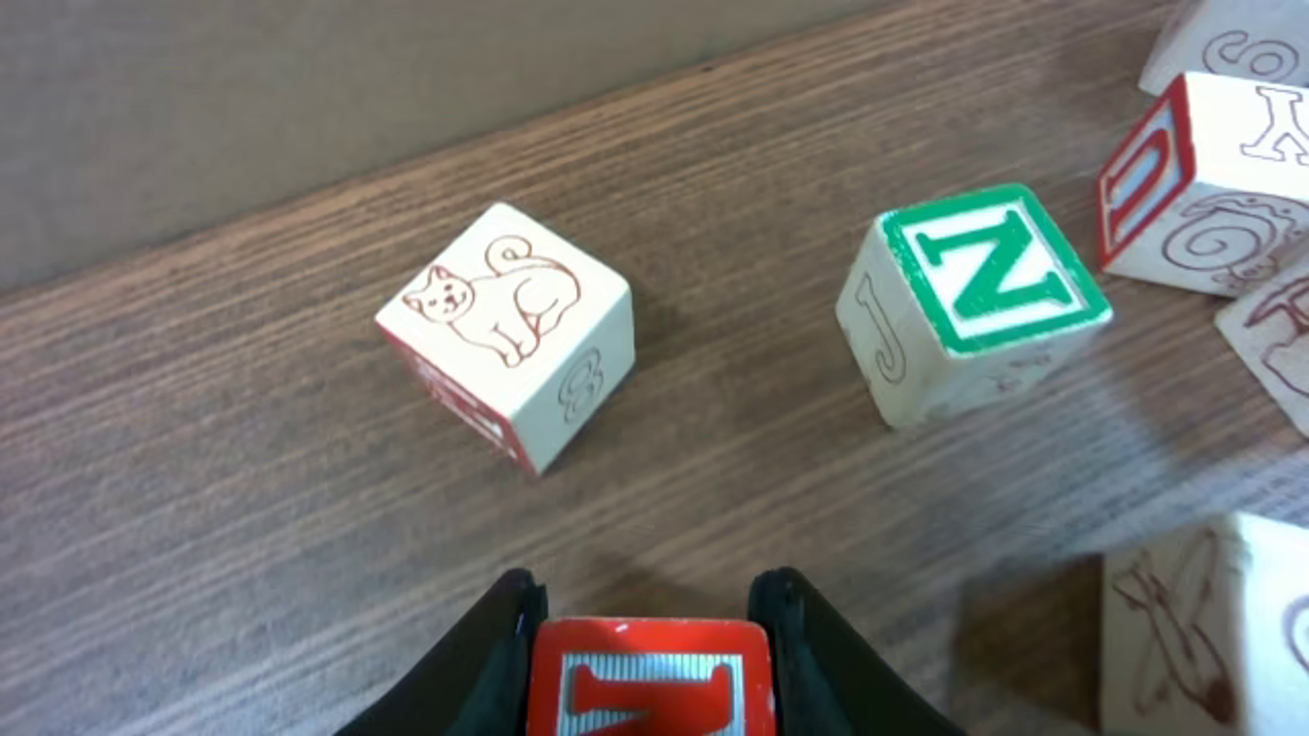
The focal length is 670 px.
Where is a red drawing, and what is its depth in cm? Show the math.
Pixel: (502, 309)
Edge pixels: (463, 337), (528, 246)
Size in the image = sqrt((528 - 463)^2 + (337 - 246)^2) = 112 px
Physical size: about 1.9 cm
Distance from the camera = focal length * physical size / size in the image = 670 * 1.9 / 112 = 11.4 cm
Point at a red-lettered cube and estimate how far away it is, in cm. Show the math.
Pixel: (635, 675)
Edge pixels: (532, 676), (770, 676)
Size in the image = 770 - 532 = 238 px
Physical size: about 2.9 cm
Distance from the camera = focal length * physical size / size in the image = 670 * 2.9 / 238 = 8.2 cm
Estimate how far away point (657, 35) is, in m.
0.172
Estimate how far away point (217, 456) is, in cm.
13.3
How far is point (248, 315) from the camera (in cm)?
14.8
